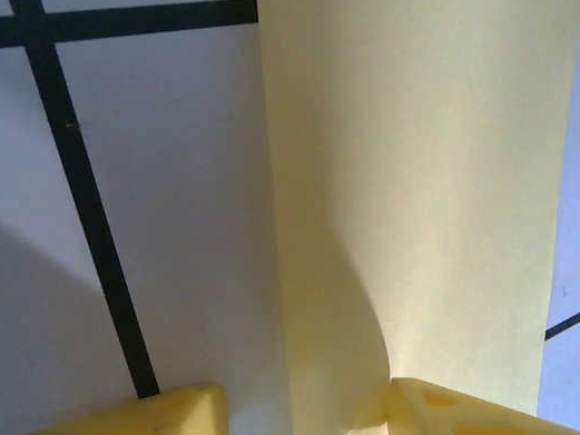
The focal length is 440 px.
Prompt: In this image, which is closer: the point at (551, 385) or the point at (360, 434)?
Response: The point at (360, 434)

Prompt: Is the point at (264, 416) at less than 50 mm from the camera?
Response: No

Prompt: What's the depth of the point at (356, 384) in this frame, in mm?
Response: 101 mm

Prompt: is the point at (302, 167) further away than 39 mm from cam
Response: Yes

